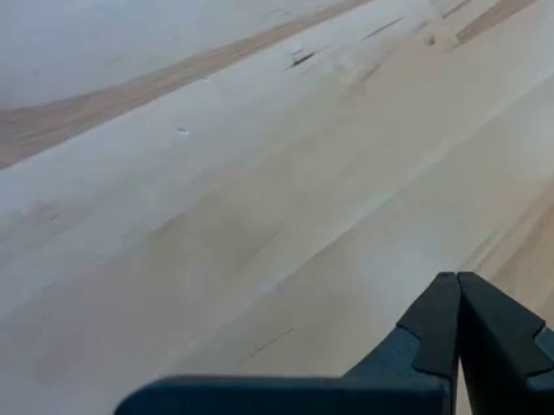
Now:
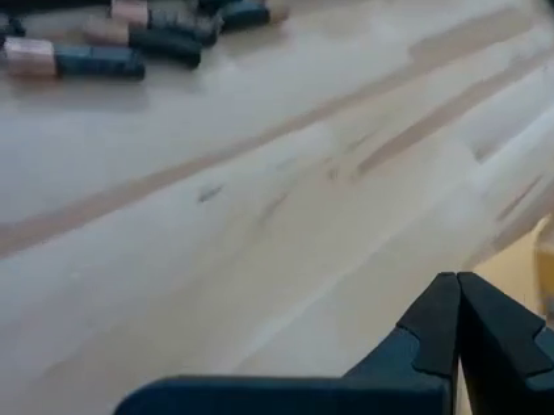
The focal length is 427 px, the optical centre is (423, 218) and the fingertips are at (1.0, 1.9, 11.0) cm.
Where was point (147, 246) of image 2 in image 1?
[245, 110]
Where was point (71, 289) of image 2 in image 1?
[178, 149]
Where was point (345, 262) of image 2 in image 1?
[447, 137]
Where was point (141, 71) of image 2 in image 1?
out of view
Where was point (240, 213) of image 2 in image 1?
[334, 81]
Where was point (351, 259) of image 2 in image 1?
[453, 134]
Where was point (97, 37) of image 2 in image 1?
out of view
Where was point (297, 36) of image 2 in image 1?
out of view
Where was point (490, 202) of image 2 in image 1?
out of view
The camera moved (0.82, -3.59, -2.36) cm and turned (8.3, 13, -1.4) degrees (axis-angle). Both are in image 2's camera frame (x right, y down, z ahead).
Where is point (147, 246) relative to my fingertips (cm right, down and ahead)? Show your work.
Match in image 1: (245, 110)
Lens distortion: small
Without the rotation = (245, 110) rotated by (-8.3, -13, 1.4) degrees = (127, 158)
Shift in y = 158 - 246 = -88 px
Pixels from centre = 158 - 218 = -60 px
Depth = (focal length * move down - pixels from centre * move ahead) / shift = (427 * (-3.59) - (-60) * (-2.36)) / (-88) = (-1532.93 - 141.6) / (-88) = -1674.53 / (-88) = 19.0 cm
Right of the camera = (x - centre x) * depth / focal length = (147 - 423) * 19.0 / 427 = -12.3 cm
Down from the camera = (y - centre y) * depth / focal length = (246 - 218) * 19.0 / 427 = 1.2 cm
From the fingertips = (right, down, depth) - fingertips = (-12.3, 1.2, 19.0) - (1.0, 1.9, 11.0) = (-13.3, -0.7, 8.0) cm
If I closed now, would that point be between the fingertips? no
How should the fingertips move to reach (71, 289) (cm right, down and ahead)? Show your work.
Match in image 1: (178, 149)
Lens distortion: small
Without the rotation = (178, 149) rotated by (-8.3, -13, 1.4) degrees = (34, 197)
Shift in y = 197 - 289 = -92 px
Pixels from centre = 197 - 218 = -21 px
Depth = (focal length * move down - pixels from centre * move ahead) / shift = (427 * (-3.59) - (-21) * (-2.36)) / (-92) = (-1532.93 - 49.56) / (-92) = -1582.49 / (-92) = 17.2 cm
Right of the camera: about -14.4 cm
Down from the camera: about 2.9 cm
From the fingertips = (right, down, depth) - fingertips = (-14.4, 2.9, 17.2) - (1.0, 1.9, 11.0) = (-15.4, 1.0, 6.2) cm
If I closed now, would that point be between the fingertips? no
